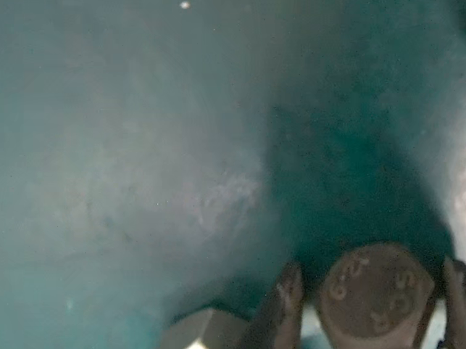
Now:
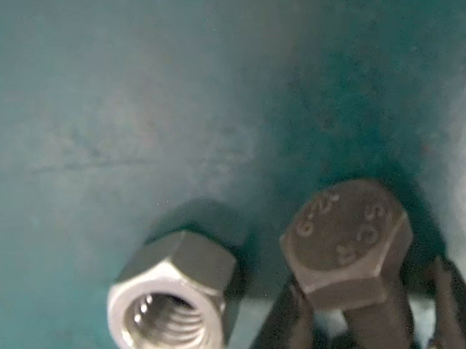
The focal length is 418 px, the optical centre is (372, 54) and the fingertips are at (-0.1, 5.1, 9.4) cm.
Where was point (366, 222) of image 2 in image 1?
[398, 290]
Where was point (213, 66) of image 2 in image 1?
[238, 154]
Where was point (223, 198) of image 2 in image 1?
[245, 276]
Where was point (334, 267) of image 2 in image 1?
[370, 335]
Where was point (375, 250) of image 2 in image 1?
[408, 320]
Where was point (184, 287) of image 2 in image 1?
out of view
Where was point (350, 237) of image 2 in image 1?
[383, 304]
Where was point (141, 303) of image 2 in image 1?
out of view
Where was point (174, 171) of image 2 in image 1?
[201, 252]
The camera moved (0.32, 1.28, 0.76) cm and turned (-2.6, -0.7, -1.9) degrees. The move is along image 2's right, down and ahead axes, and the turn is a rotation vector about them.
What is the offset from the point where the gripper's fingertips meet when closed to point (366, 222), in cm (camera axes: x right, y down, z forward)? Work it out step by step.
Match in image 1: (398, 290)
Lens distortion: small, but non-square pixels can throw off triangulation
Depth by eye: about 8.0 cm
Right of the camera: about -0.1 cm
Down from the camera: about 3.0 cm
Offset = (right, down, depth) - fingertips = (-0.1, 3.0, 8.0) - (-0.1, 5.1, 9.4) = (0.0, -2.1, -1.4) cm
Between the fingers? no
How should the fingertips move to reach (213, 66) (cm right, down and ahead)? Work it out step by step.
Match in image 1: (238, 154)
Lens distortion: small, but non-square pixels can throw off triangulation
Depth by eye: about 8.2 cm
Right of the camera = (x - centre x) * depth / focal length = (213 - 372) * 8.2 / 418 = -3.1 cm
Down from the camera = (y - centre y) * depth / focal length = (66 - 54) * 8.2 / 418 = 0.2 cm
Offset = (right, down, depth) - fingertips = (-3.1, 0.2, 8.2) - (-0.1, 5.1, 9.4) = (-3.0, -4.9, -1.2) cm
Between the fingers? no
